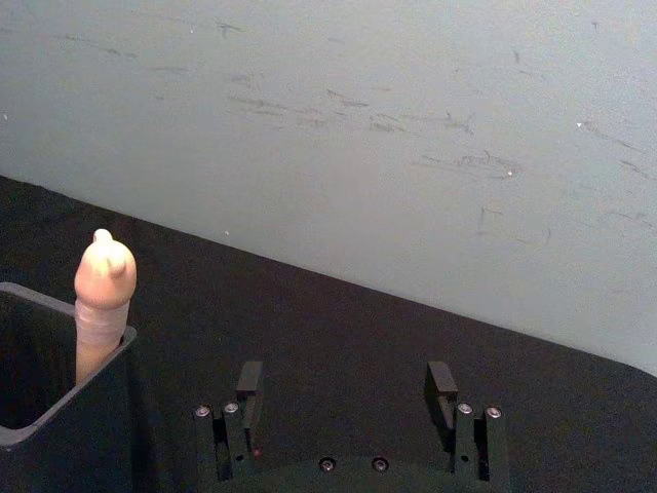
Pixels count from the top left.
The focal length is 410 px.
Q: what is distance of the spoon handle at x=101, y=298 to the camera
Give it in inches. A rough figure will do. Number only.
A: 5
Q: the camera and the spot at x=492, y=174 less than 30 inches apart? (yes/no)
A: yes
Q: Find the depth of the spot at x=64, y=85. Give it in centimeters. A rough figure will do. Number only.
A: 43
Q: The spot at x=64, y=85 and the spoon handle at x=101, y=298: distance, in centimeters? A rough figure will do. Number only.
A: 41
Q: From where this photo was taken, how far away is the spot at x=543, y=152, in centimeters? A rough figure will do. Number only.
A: 34
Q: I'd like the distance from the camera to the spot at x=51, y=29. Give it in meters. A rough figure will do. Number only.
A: 0.40
